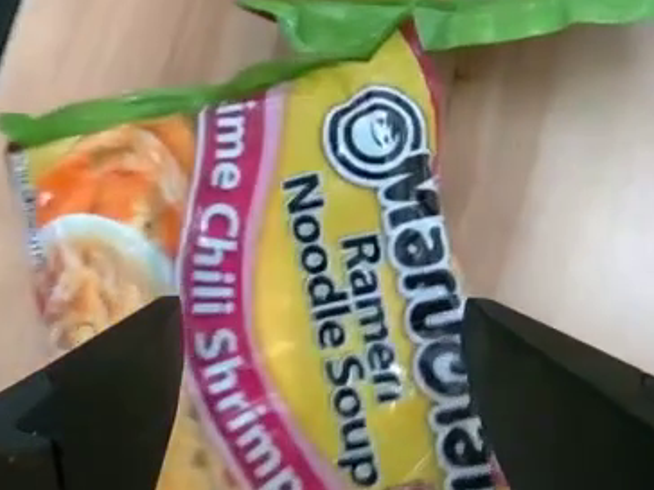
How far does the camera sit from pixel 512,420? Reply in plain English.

91 millimetres, roughly.

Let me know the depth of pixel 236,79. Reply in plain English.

136 millimetres from the camera.

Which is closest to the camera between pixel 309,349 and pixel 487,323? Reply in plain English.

The closer one is pixel 487,323.

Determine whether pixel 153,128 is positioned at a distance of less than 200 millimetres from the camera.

yes

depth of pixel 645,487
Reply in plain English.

Somewhere near 66 millimetres.

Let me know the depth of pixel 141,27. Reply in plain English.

Depth: 185 millimetres.

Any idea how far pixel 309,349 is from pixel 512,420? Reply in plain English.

47 millimetres

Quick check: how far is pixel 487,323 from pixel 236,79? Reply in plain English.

Approximately 80 millimetres.

